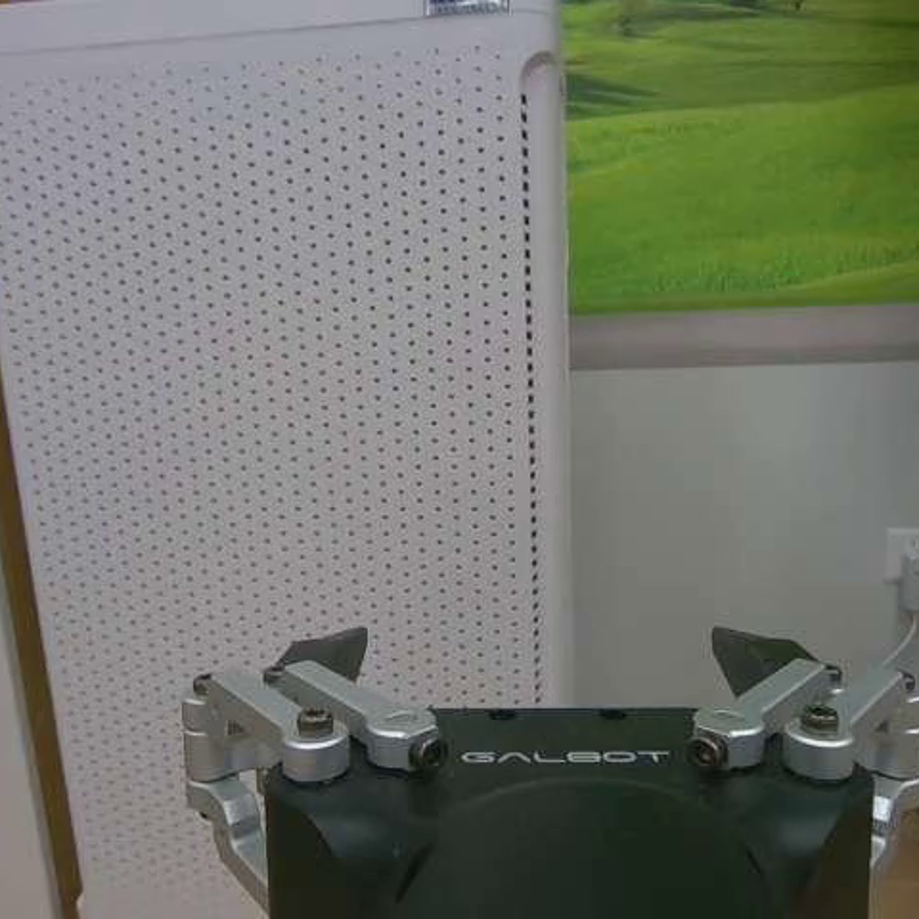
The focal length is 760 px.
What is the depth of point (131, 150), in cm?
66.6
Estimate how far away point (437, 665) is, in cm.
73.1
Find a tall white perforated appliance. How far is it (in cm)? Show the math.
Location: (270, 383)
Edges: (19, 469), (568, 424)
Size in the image = √((568 - 19)² + (469 - 424)²) = 551 px
True size ≈ 54.6 cm
Depth = focal length × true size / size in the image = 760 × 54.6 / 551 = 75.3 cm
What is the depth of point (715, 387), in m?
1.156
